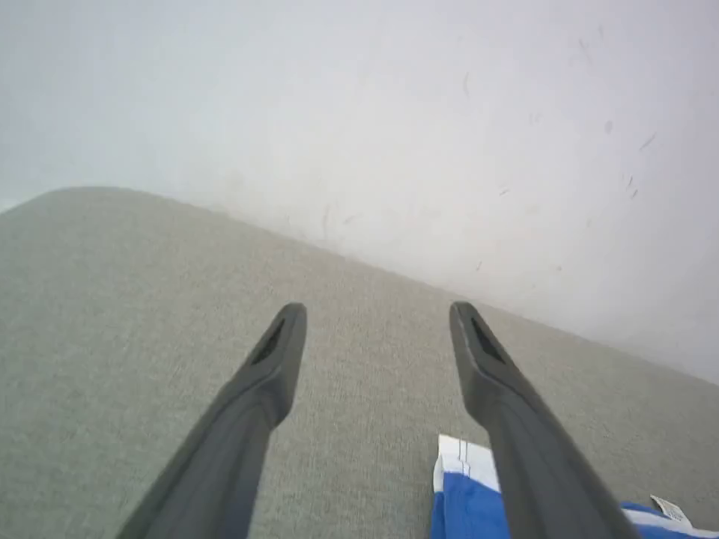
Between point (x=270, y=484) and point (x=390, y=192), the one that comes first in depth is point (x=270, y=484).
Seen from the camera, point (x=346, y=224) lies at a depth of 59 centimeters.
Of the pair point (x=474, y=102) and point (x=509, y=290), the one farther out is point (x=509, y=290).
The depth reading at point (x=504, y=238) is 57 centimeters.
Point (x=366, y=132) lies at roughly 51 centimeters from the camera.
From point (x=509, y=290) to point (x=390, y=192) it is 27 centimeters.
